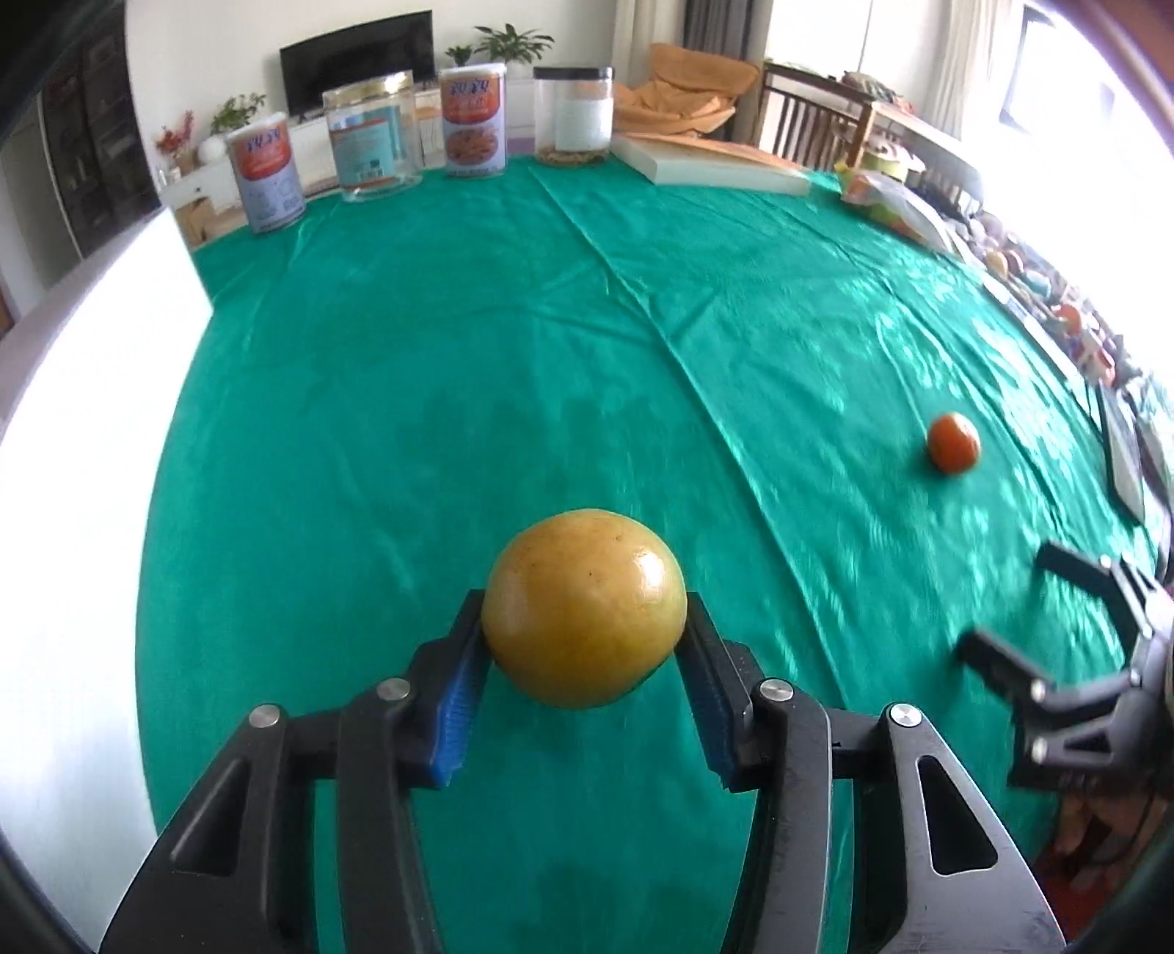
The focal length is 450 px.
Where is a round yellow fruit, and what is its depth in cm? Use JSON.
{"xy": [585, 607], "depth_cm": 8.3}
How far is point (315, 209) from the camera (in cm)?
34.1
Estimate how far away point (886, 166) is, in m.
1.222
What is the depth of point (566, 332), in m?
0.221
